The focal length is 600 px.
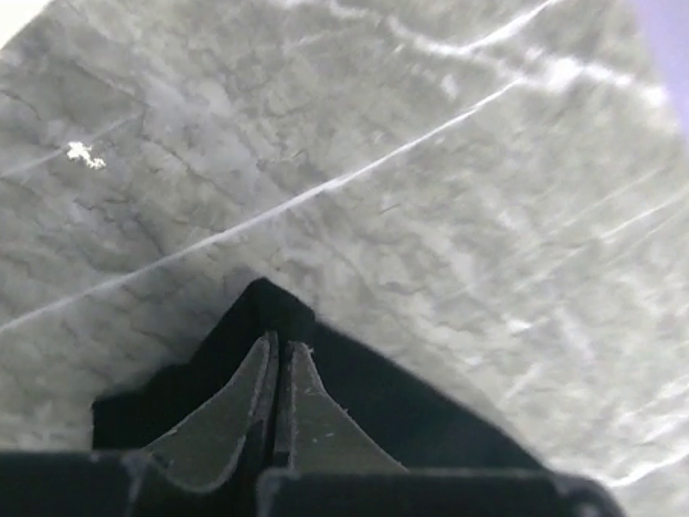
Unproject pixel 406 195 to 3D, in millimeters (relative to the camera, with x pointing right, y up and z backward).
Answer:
(22, 22, -220)

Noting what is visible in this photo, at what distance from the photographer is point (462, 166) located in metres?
0.23

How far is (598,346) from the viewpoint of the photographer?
0.29 m

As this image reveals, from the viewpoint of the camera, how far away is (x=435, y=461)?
0.25 meters

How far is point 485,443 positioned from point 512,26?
0.17 meters

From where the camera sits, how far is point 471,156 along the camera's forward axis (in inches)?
9.07

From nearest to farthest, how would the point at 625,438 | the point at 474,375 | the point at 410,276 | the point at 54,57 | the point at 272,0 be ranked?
the point at 54,57 < the point at 272,0 < the point at 410,276 < the point at 474,375 < the point at 625,438

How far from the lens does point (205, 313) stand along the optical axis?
0.19 meters

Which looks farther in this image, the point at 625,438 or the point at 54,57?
the point at 625,438

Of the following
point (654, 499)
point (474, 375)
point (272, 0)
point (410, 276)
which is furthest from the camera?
point (654, 499)

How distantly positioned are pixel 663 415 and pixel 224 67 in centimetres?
29.6

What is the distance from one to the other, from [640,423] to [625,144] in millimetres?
151

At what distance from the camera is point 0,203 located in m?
0.16

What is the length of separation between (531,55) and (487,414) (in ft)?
0.49

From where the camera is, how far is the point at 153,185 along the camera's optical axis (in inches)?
6.91

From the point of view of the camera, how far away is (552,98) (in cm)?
24.4

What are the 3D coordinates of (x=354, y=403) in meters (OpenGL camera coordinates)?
(0.004, -0.055, -0.226)

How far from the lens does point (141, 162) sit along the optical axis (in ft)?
0.57

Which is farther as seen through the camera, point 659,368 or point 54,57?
point 659,368

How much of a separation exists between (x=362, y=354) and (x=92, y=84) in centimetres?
12.9

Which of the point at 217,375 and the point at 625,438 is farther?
the point at 625,438

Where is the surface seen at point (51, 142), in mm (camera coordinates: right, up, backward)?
(-81, 32, -160)

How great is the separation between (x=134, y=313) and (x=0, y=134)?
0.205 ft
